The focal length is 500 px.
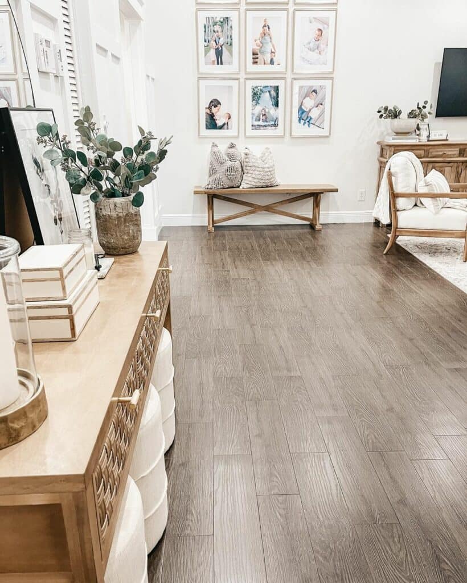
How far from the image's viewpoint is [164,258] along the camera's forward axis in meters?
2.06

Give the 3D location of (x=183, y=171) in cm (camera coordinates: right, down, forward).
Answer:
(-59, -141, 594)

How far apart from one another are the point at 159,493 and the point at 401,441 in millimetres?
1063

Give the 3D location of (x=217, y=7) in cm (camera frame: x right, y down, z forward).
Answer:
(-17, -307, 543)

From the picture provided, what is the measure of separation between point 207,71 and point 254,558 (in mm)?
5238

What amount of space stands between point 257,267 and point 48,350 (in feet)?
11.1

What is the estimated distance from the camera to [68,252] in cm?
125

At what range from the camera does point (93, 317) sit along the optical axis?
4.34 ft

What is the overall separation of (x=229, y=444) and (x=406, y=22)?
541 cm

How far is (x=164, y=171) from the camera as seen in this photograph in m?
5.93

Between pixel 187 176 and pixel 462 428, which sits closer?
pixel 462 428

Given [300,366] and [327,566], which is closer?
[327,566]

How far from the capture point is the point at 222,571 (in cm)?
148

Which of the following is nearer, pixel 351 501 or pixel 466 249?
pixel 351 501

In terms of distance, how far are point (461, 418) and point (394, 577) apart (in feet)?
3.18

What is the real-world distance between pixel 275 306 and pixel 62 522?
2.81 metres

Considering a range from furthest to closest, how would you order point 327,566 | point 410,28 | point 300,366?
point 410,28 > point 300,366 > point 327,566

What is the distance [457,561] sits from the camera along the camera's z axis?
4.95ft

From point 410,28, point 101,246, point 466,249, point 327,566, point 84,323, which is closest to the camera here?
point 84,323

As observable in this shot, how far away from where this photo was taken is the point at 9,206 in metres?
1.52

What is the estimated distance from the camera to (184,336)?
3.05 metres

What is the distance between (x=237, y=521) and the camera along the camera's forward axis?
1.66 meters

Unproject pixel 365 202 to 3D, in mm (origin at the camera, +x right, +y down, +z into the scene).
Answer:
(1622, -1092, 6176)
